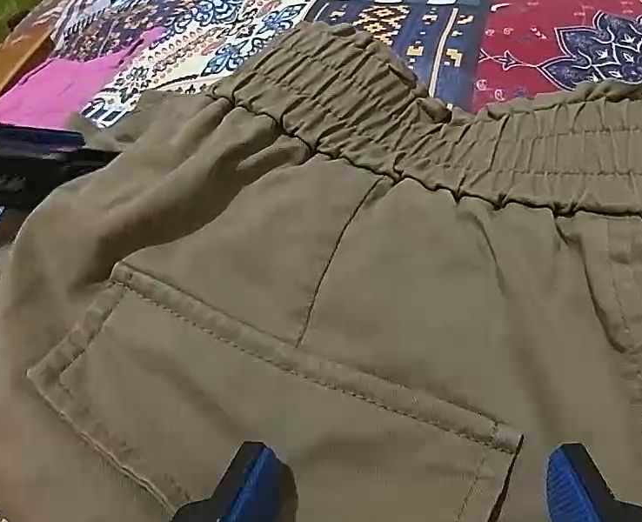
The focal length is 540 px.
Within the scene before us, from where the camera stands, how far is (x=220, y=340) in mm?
133

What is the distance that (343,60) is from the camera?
6.94 inches

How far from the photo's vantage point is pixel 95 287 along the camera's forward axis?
5.82 inches

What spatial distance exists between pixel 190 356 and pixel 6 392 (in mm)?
57

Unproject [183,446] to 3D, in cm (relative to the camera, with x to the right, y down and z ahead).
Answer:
(-3.3, 4.2, 11.8)

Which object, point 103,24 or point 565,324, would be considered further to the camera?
point 103,24

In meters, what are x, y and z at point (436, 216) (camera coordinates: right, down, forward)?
(0.031, -0.013, 0.145)

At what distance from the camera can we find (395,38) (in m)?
0.247

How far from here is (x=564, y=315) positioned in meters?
0.122

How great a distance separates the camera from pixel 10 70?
2.452 feet

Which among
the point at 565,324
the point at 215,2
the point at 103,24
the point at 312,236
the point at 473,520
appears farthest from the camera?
the point at 103,24

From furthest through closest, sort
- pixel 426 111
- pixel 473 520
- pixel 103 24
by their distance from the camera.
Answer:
pixel 103 24
pixel 426 111
pixel 473 520

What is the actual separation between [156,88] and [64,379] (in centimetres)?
22.0

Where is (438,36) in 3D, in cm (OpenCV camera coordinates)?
(5.3, -11.1, 24.3)

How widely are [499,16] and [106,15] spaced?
1.726 ft

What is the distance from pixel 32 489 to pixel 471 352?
0.379 ft

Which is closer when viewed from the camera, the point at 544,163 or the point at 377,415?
the point at 377,415

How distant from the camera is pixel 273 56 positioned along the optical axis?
184 millimetres

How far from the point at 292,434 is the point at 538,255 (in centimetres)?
7.7

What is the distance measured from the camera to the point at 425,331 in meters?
0.127

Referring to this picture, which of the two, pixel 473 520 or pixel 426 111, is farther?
pixel 426 111

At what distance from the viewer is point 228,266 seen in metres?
0.145
